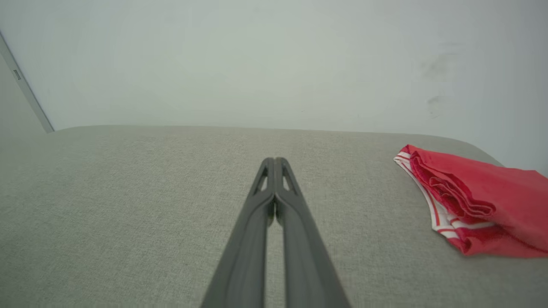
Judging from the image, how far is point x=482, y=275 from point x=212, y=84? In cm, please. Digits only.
69.6
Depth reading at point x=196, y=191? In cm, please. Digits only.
29.2
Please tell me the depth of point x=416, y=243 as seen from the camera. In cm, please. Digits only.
21.6
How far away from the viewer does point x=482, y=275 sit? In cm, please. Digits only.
18.4
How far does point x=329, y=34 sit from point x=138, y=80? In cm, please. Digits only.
62.6
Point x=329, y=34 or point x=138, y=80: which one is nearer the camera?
point x=329, y=34
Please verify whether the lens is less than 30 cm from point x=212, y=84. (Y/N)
N
